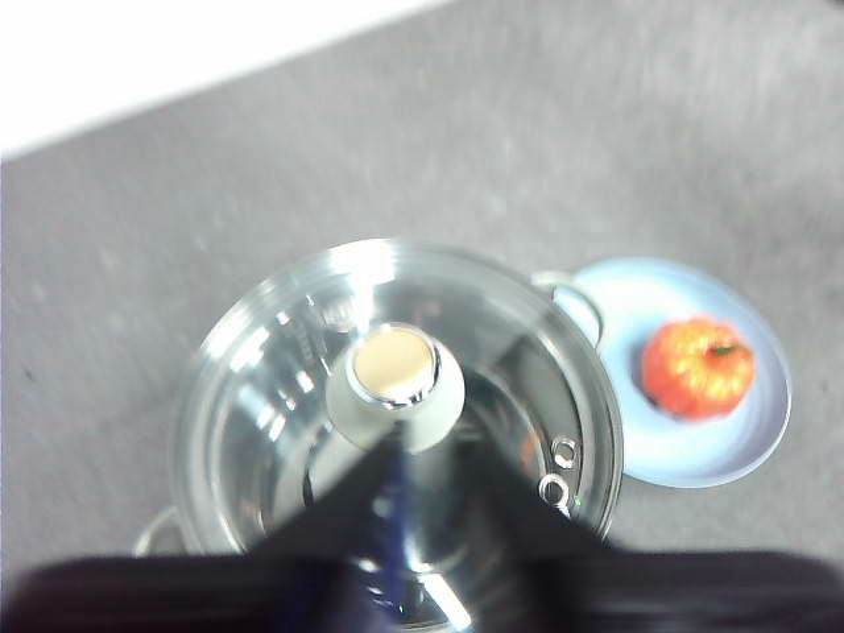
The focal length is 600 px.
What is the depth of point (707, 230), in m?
0.585
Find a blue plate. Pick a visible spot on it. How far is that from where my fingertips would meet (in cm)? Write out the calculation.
Where the fingertips would meet: pixel (431, 438), depth ≈ 13.3 cm
Blue plate: pixel (637, 296), depth ≈ 53.3 cm
Forward = object depth - fingertip depth = 53.3 - 13.3 = 40.0 cm
Right of the fingertips ≈ 18.3 cm
Down from the fingertips ≈ -4.6 cm
Total distance = √(forward² + right² + down²) = √(40.0² + 18.3² + (-4.6)²) = 44.2 cm
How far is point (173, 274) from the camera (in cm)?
54.9
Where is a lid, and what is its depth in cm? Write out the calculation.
Pixel: (259, 447)
Opposite edges: (179, 401), (609, 381)
Apparent span = √((609 - 179)² + (401 - 381)²) = 430 px
Actual span ≈ 24.0 cm
Distance = focal length × actual span / apparent span = 600 × 24.0 / 430 = 33.5 cm
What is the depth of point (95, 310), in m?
0.527
